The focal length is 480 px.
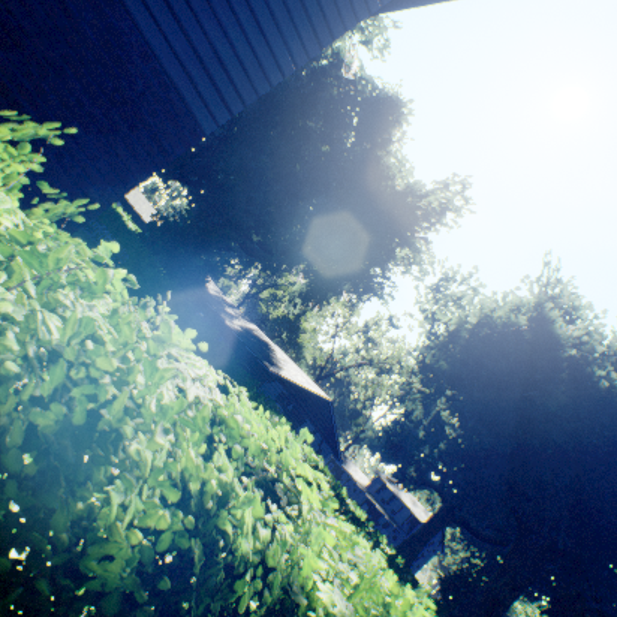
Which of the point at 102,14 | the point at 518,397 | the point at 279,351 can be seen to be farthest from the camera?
the point at 279,351

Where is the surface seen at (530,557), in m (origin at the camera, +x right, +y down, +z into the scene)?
(12.77, 14.36, 29.68)

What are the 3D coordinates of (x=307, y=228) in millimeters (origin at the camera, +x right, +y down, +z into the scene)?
(-158, -7195, 42279)

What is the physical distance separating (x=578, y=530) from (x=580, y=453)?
3915mm

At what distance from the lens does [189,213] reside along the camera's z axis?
39.1 meters

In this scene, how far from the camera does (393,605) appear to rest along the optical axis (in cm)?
285

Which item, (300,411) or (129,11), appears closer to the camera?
(129,11)

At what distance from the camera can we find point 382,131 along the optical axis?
121 feet

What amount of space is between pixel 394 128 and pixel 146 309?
129ft

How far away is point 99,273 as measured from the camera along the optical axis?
4.12 feet

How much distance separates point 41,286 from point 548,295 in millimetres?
38100

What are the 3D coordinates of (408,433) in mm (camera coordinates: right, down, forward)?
(13199, 16660, 66815)

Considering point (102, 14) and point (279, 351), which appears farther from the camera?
point (279, 351)

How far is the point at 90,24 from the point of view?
3.62m

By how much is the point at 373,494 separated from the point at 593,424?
59.3 metres

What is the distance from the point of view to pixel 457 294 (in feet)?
97.8

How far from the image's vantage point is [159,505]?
1422mm

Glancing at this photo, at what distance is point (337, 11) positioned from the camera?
4636 millimetres

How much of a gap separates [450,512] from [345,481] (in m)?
20.0

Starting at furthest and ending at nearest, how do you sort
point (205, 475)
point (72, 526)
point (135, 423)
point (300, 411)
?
point (300, 411) → point (135, 423) → point (205, 475) → point (72, 526)

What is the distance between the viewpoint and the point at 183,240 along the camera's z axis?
39.5 m

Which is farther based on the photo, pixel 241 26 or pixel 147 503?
pixel 241 26

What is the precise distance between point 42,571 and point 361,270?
36.6m
